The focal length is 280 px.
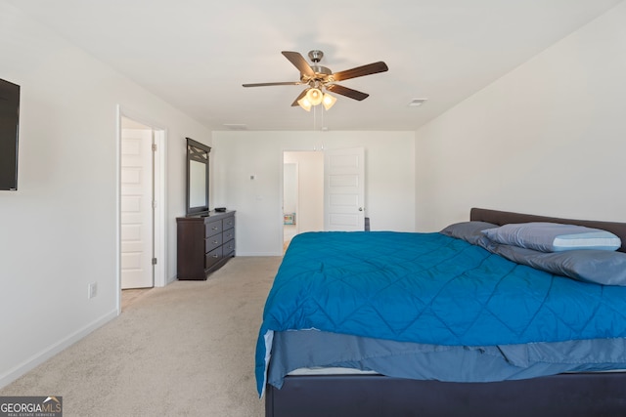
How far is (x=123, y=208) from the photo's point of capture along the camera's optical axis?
353 centimetres

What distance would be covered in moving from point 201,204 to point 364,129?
10.4 ft

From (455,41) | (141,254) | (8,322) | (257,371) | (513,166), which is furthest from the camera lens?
(141,254)

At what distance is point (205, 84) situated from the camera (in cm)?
306

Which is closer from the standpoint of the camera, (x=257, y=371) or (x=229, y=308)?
(x=257, y=371)

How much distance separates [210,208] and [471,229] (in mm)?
4351

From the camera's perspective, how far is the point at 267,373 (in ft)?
4.33

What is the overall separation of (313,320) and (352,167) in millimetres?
4063

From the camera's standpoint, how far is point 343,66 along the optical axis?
8.59 ft

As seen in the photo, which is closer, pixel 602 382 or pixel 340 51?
pixel 602 382

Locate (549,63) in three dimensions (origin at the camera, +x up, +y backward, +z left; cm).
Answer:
(117, -228, -190)

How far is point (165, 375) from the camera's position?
6.07ft

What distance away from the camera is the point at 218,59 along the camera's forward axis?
2488 millimetres

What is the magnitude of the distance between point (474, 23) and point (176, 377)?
10.2 feet

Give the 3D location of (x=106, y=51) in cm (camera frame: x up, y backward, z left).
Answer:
(131, -236, 172)

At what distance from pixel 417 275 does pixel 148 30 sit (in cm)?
249

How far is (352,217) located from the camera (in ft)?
16.9

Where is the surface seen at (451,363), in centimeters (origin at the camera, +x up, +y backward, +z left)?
(-72, -132, -64)

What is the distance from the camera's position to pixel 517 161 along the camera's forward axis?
2.66m

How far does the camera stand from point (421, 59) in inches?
98.7

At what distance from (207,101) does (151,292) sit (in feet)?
8.18

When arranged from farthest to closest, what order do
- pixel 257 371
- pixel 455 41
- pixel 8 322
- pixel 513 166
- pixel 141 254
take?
1. pixel 141 254
2. pixel 513 166
3. pixel 455 41
4. pixel 8 322
5. pixel 257 371

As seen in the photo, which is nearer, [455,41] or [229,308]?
[455,41]
